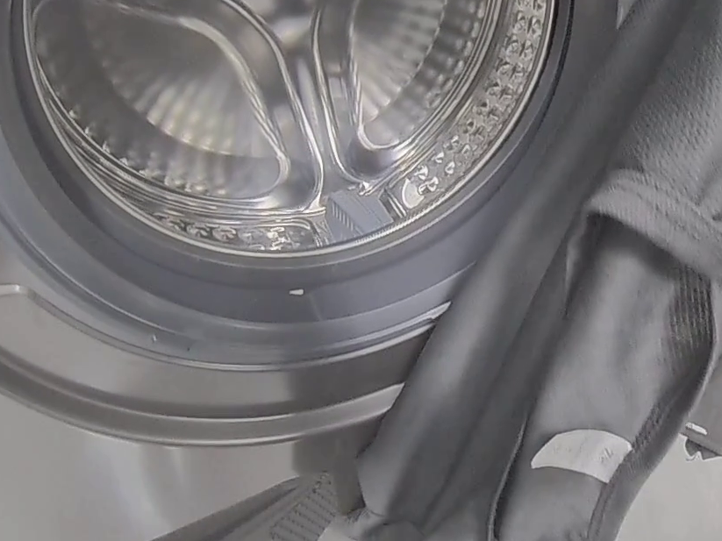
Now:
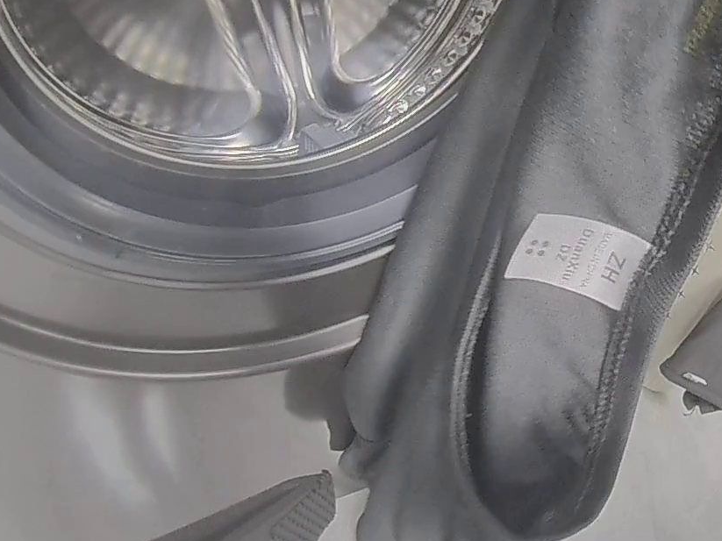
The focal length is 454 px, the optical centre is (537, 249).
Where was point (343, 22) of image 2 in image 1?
[366, 86]
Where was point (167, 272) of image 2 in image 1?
[229, 361]
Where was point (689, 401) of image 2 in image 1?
[691, 448]
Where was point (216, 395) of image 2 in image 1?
[263, 456]
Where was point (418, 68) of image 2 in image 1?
[438, 134]
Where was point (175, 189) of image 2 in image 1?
[227, 280]
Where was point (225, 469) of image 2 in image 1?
hidden
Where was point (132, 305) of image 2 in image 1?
[195, 388]
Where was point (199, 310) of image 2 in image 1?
[254, 390]
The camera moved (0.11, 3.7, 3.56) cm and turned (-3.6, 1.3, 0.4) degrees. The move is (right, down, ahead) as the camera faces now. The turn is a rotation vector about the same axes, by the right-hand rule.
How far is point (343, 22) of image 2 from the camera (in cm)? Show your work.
In image 1: (366, 86)
Lens distortion: too large to triangulate
Depth by eye: about 42.2 cm
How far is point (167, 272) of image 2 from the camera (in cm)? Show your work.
In image 1: (229, 361)
Lens distortion: too large to triangulate
Depth by eye: about 17.0 cm
